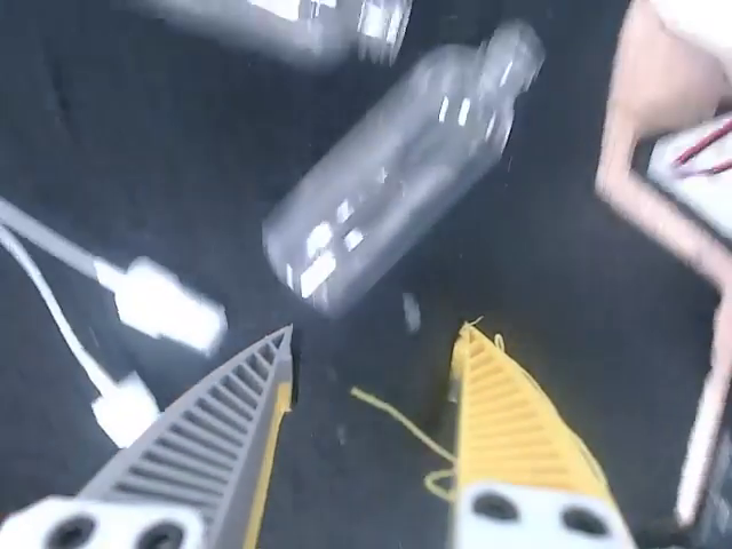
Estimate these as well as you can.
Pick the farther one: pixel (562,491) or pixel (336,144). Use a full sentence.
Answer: When pixel (562,491) and pixel (336,144) are compared by camera distance, the farther is pixel (336,144).
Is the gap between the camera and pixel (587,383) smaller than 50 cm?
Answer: Yes
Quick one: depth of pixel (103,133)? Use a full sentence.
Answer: Seen from the camera, pixel (103,133) lies at a depth of 21 cm.
